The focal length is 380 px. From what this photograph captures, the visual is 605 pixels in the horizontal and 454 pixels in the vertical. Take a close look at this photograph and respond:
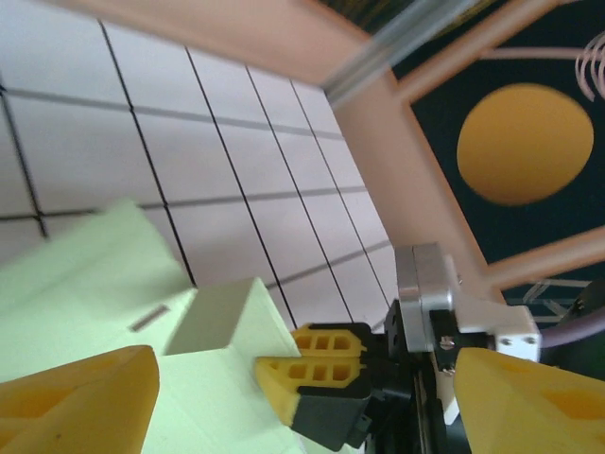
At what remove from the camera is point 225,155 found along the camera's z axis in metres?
0.419

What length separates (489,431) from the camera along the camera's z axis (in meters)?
0.079

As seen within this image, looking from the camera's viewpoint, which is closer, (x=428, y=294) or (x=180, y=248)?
(x=428, y=294)

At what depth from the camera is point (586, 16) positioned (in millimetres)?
510

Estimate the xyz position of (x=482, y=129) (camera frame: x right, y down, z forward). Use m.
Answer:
(0.291, -0.160, 0.595)

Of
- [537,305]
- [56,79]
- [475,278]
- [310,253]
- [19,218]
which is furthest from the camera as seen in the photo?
[475,278]

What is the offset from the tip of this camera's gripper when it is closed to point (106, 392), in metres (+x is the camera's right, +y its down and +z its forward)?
(-0.039, -0.003, -0.022)

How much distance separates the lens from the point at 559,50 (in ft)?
1.736

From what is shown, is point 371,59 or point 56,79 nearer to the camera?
point 56,79

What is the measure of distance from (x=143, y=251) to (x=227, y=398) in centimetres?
10.9

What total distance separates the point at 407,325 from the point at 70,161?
0.273 metres

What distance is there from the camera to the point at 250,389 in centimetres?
23.2

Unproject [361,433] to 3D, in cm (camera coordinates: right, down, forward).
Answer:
(3.4, 11.5, 20.9)

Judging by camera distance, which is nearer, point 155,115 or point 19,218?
point 19,218

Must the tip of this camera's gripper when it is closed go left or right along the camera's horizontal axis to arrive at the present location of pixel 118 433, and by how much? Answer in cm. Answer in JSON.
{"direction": "left", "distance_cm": 3.9}

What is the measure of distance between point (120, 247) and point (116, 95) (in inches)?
8.85

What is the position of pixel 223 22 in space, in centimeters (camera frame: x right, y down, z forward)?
(-9.7, -26.1, 46.8)

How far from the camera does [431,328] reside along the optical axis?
0.167 m

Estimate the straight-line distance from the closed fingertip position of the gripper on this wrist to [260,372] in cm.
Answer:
13.6

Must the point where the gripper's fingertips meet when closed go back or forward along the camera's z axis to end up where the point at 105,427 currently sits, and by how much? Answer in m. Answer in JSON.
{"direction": "back", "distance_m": 0.022}

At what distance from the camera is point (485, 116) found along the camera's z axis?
1.939 feet

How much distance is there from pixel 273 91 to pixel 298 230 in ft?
0.740

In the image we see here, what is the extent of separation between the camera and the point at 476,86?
594 millimetres

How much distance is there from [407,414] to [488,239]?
1.605 ft

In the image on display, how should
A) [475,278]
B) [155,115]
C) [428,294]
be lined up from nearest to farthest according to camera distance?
[428,294], [155,115], [475,278]

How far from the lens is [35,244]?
247 millimetres
